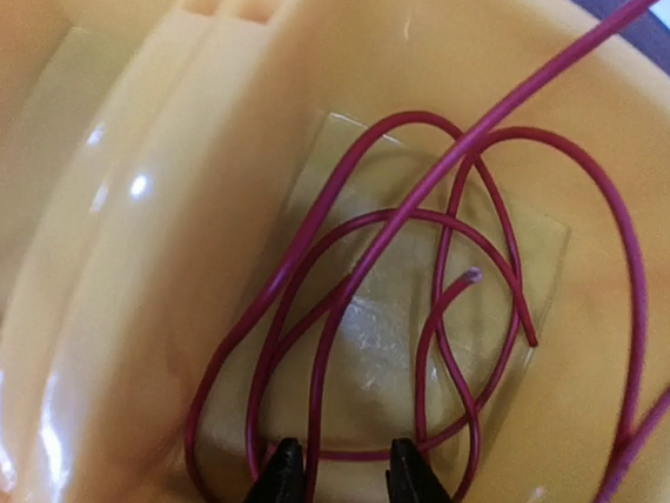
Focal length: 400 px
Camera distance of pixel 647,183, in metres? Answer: 0.076 m
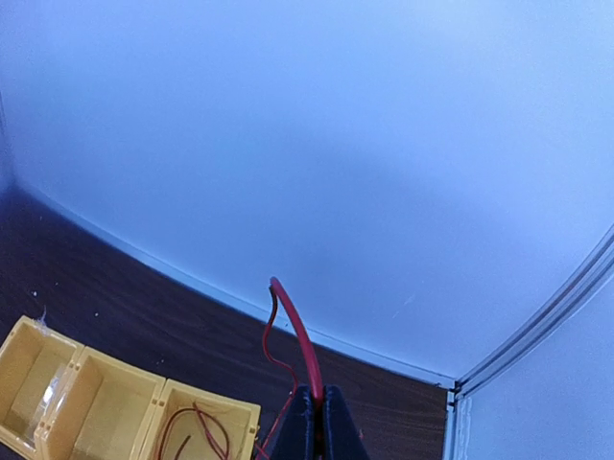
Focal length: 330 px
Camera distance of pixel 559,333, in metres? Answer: 0.360 m
